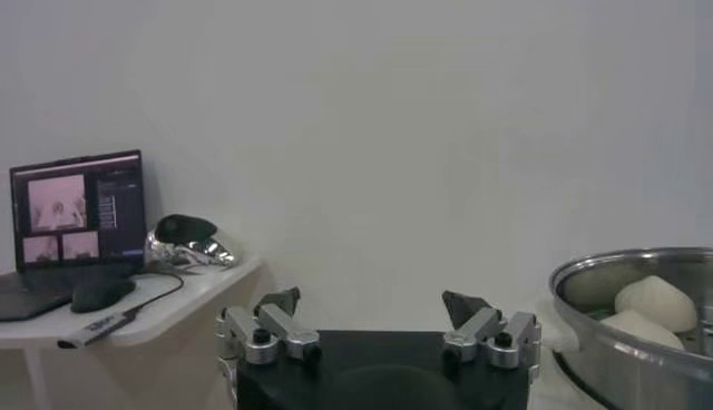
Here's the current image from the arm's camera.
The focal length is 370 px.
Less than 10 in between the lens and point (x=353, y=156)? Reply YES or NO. NO.
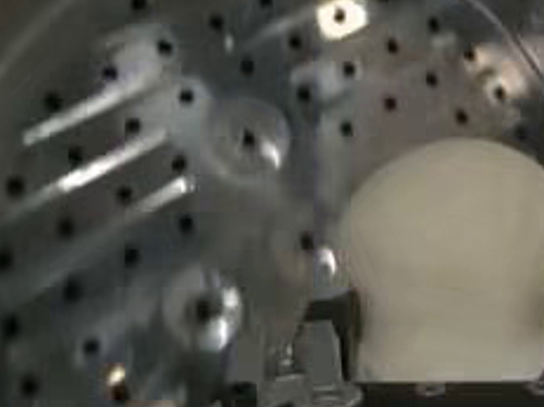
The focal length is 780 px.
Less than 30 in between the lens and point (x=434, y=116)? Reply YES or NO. YES.
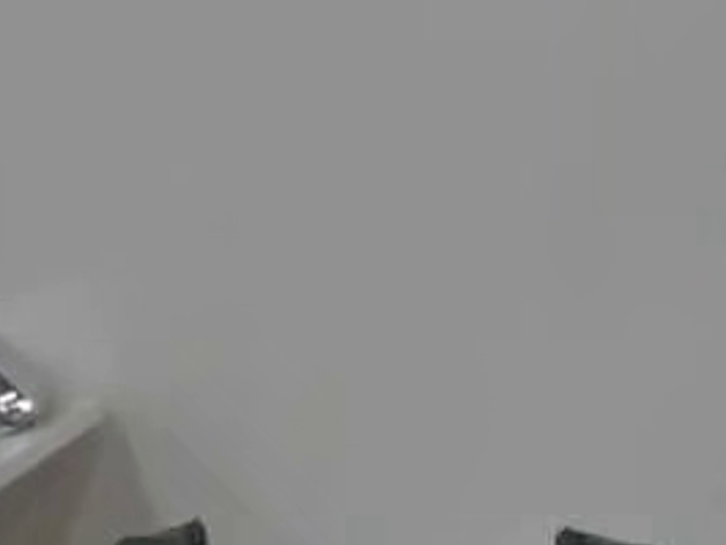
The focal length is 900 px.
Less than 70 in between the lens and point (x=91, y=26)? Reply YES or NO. YES.
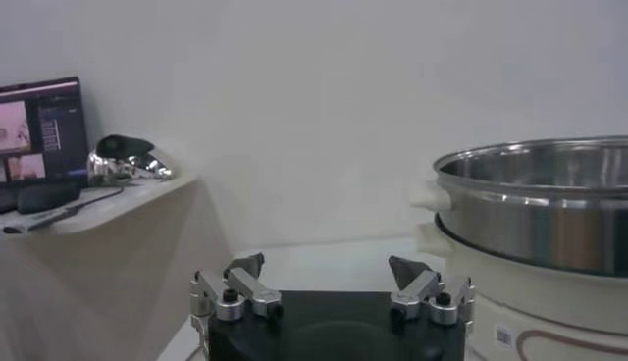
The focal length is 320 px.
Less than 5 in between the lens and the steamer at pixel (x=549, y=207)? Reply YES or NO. NO.
